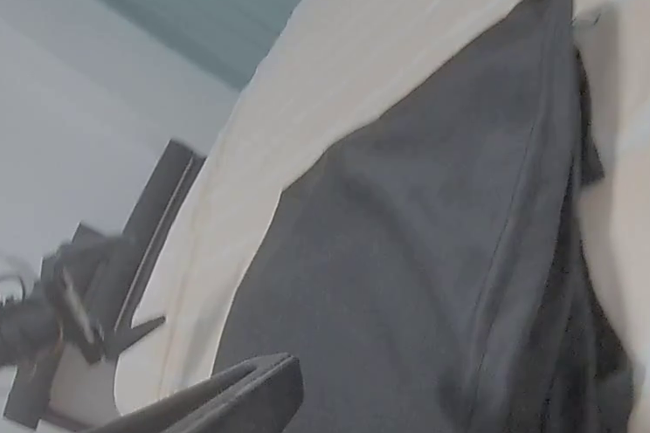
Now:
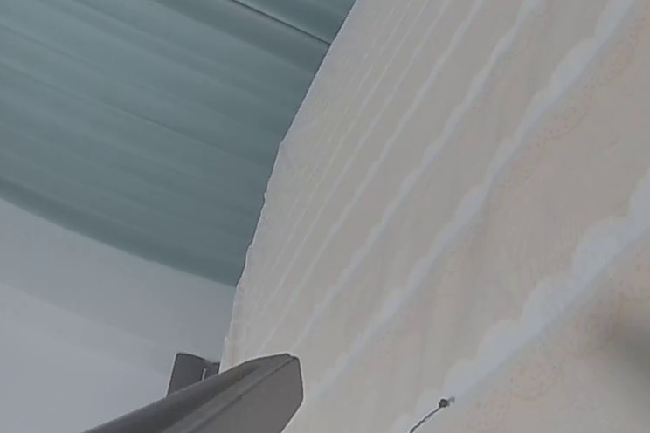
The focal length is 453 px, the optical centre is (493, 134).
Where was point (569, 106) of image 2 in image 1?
[455, 42]
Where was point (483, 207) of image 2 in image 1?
[399, 83]
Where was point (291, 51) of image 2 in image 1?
out of view
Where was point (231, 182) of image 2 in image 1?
out of view
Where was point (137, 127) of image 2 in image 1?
out of view
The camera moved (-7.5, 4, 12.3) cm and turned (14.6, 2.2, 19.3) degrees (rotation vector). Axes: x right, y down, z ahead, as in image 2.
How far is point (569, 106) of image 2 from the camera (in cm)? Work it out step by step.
Match in image 1: (455, 42)
Lens distortion: small
With the camera's turn undone = (455, 42) rotated by (-14.6, -2.2, -19.3) degrees = (430, 177)
Disparity in x = 430 - 569 = -139 px
Pixels from centre = 430 - 493 = -63 px
Depth = (focal length × move right - pixels from centre × move ahead) / disparity = (453 × (-7.5) - (-63) × 12.3) / (-139) = (-3397.5 - (-774.9)) / (-139) = -2622.6 / (-139) = 18.9 cm
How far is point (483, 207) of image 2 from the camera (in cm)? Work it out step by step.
Match in image 1: (399, 83)
Lens distortion: small
With the camera's turn undone = (399, 83) rotated by (-14.6, -2.2, -19.3) degrees = (387, 235)
Disparity in x = 387 - 483 = -96 px
Pixels from centre = 387 - 493 = -106 px
Depth = (focal length × move right - pixels from centre × move ahead) / disparity = (453 × (-7.5) - (-106) × 12.3) / (-96) = (-3397.5 - (-1303.8)) / (-96) = -2093.7 / (-96) = 21.8 cm
